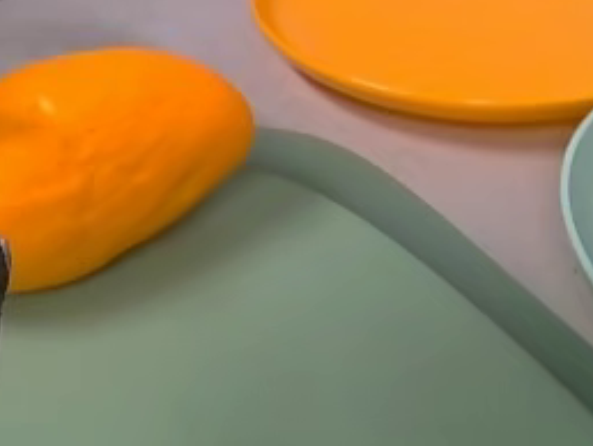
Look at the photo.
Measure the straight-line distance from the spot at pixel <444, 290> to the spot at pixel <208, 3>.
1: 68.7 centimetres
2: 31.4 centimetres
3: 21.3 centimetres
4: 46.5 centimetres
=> 3
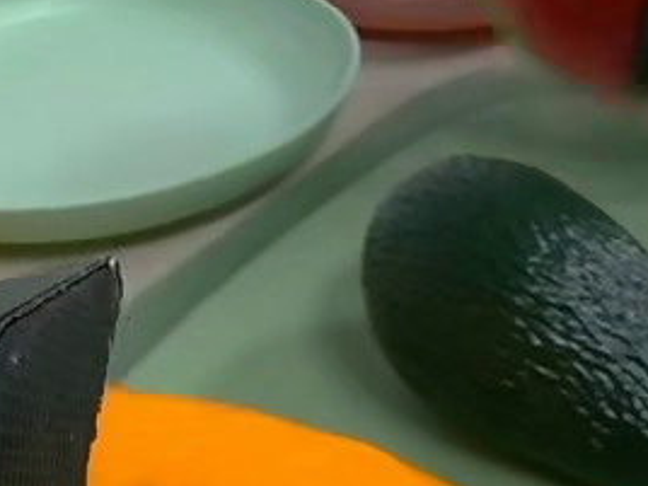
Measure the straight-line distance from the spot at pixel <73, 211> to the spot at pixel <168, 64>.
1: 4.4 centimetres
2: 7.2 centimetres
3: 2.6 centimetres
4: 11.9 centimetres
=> 4
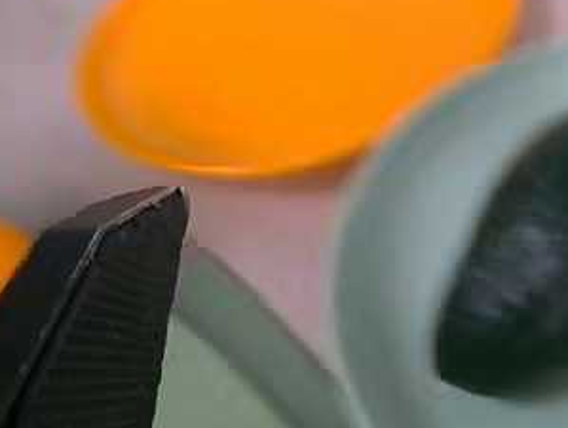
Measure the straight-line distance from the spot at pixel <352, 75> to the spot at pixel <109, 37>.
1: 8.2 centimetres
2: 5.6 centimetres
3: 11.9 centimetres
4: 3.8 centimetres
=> 3
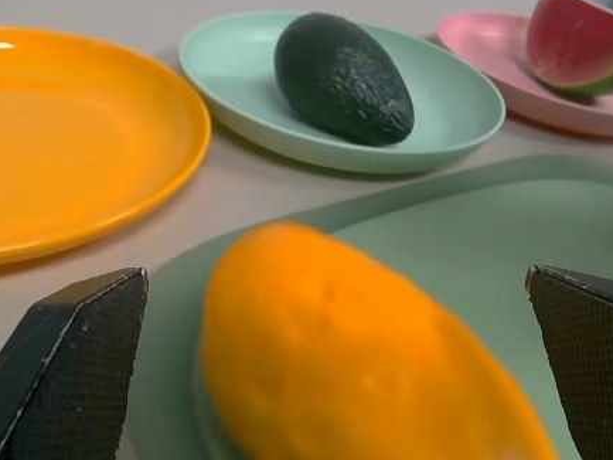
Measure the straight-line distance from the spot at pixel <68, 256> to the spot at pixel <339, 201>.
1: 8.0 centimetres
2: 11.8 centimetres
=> 2
